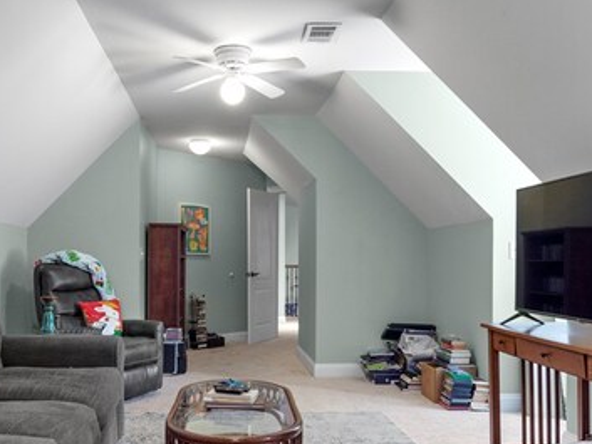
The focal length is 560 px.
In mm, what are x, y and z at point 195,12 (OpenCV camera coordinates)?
(-575, -1177, 3154)

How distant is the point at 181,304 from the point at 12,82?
347cm

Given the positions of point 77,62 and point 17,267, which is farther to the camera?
point 17,267

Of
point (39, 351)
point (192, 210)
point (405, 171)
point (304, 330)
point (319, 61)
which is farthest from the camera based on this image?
point (192, 210)

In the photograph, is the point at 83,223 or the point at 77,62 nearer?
the point at 77,62

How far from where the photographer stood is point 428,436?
355 cm

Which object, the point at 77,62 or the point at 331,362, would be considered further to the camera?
the point at 331,362

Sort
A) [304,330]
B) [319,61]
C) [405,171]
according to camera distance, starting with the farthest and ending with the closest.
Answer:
[304,330] → [405,171] → [319,61]

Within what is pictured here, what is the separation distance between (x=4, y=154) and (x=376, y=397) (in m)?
3.27

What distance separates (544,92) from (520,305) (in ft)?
3.77

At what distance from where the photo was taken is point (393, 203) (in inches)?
216

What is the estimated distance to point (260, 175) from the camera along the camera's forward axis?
27.3ft

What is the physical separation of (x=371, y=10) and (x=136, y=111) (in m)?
2.66

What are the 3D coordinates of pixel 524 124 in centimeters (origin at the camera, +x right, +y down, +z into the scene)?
(113, -49, 304)

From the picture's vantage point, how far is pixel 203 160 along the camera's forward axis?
7.41 metres

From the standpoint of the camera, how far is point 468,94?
3170mm

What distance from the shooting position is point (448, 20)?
9.39 ft

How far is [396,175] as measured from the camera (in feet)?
16.6

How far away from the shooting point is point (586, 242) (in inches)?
104

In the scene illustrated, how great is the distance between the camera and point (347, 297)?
17.6 feet

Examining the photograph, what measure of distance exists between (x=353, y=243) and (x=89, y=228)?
2479 mm

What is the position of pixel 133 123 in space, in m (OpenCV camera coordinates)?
(-1.57, -0.95, 5.28)

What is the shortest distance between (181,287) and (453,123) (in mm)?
3220
